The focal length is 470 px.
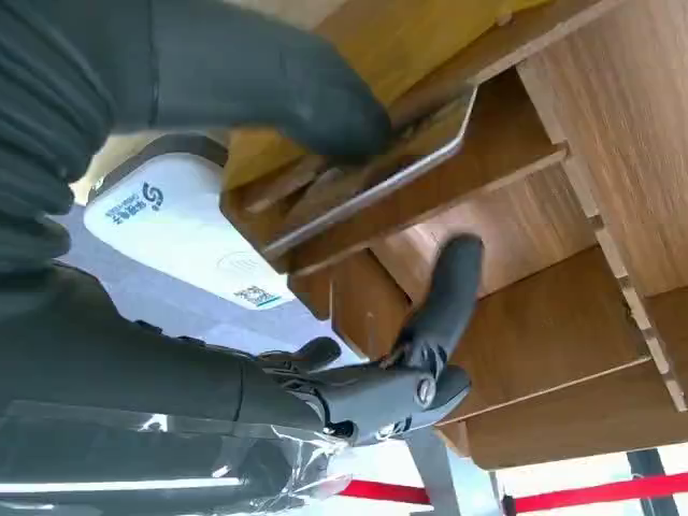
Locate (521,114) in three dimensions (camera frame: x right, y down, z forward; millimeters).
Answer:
(47, -38, 119)

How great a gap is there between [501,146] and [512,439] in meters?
0.143

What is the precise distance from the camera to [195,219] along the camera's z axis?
0.744ft

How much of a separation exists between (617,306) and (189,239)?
0.195 metres

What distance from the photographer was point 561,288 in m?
0.181

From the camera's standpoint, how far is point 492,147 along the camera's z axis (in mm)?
121

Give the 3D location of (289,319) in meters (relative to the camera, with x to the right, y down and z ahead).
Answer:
(-0.233, 0.271, 2.071)

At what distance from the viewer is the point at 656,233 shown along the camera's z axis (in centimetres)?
17.1

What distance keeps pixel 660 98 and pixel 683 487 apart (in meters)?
1.445

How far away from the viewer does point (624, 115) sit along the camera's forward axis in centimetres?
14.8

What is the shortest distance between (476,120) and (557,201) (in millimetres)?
64

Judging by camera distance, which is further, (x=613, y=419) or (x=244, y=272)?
(x=244, y=272)

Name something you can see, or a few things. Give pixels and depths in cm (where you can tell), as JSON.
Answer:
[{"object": "card", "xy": [382, 177]}, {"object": "white sensor", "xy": [174, 231], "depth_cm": 23.3}]

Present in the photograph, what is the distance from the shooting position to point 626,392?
0.181 m

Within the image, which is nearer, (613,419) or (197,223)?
(613,419)

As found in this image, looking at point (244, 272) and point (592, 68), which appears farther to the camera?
point (244, 272)

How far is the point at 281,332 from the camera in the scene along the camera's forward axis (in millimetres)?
2185

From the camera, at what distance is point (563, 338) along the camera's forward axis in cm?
17.2
